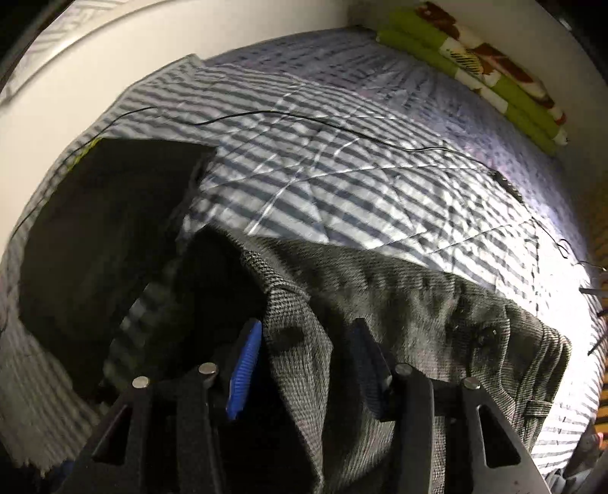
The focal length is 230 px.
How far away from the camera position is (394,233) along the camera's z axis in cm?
21.0

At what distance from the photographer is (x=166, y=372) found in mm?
125

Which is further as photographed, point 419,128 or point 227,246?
point 419,128

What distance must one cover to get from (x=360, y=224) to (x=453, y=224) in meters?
0.120

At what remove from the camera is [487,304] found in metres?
0.161

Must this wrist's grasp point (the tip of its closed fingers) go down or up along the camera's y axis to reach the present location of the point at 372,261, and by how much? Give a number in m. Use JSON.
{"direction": "up", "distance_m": 0.034}

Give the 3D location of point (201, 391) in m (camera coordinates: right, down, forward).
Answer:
(-0.033, 0.042, 0.061)

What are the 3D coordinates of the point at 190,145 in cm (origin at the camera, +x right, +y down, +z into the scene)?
(-12.4, -12.1, 20.9)

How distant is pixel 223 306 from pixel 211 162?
6.20 inches

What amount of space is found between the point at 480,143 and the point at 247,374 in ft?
1.716

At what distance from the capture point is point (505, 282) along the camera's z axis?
204 millimetres

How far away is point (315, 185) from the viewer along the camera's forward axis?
0.221 m

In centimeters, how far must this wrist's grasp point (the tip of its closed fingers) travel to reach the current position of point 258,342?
3.6

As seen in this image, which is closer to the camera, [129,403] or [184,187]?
[129,403]

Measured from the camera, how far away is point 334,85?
329mm

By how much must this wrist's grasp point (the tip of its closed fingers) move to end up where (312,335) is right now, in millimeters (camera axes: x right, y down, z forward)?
(2, 6, -5)

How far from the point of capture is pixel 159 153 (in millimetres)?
198

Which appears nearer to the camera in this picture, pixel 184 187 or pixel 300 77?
pixel 184 187

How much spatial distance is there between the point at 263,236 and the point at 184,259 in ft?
0.208

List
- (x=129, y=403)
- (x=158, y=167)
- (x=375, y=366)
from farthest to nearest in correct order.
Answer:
(x=158, y=167)
(x=375, y=366)
(x=129, y=403)

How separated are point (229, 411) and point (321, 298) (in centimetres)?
10.4

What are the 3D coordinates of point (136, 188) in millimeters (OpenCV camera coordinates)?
(-163, -67, 175)

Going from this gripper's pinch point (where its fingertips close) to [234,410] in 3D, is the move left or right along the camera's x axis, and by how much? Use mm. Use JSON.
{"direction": "left", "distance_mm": 25}

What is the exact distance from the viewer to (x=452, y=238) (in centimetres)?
21.8

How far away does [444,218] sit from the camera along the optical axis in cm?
22.8

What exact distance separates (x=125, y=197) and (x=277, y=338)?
19.3 centimetres

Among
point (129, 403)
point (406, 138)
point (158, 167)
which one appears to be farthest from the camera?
point (406, 138)
